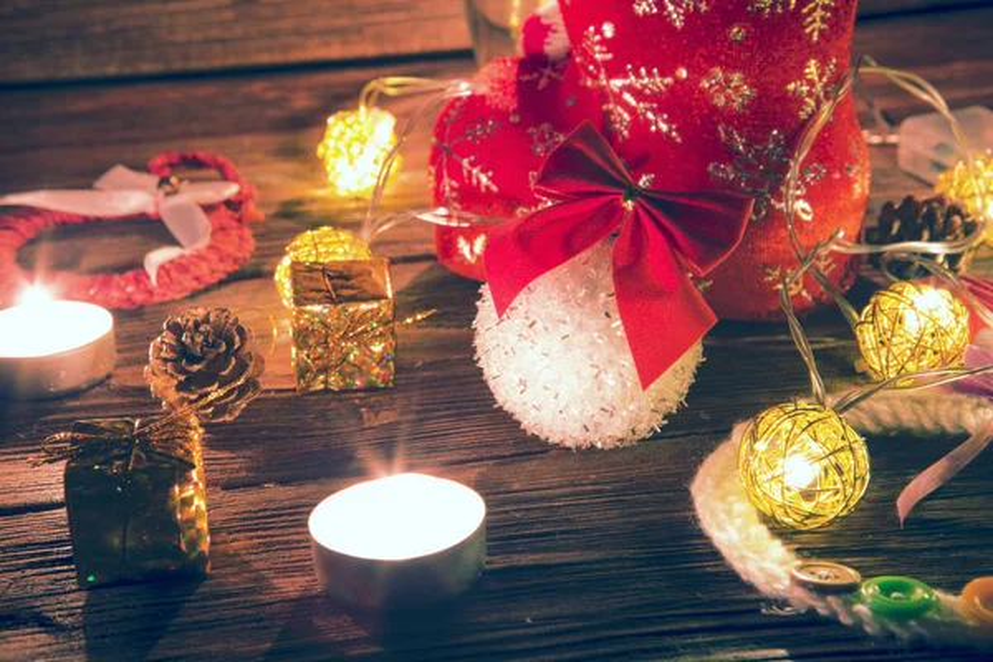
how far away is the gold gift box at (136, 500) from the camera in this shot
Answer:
36.0 centimetres.
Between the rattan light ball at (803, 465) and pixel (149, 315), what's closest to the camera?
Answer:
The rattan light ball at (803, 465).
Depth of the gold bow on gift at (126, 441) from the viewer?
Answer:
36.7 centimetres.
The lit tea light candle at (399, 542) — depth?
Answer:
37.0 centimetres.
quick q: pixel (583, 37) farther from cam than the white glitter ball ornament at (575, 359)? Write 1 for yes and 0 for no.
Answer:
1
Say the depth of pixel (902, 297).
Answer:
42.7 centimetres.
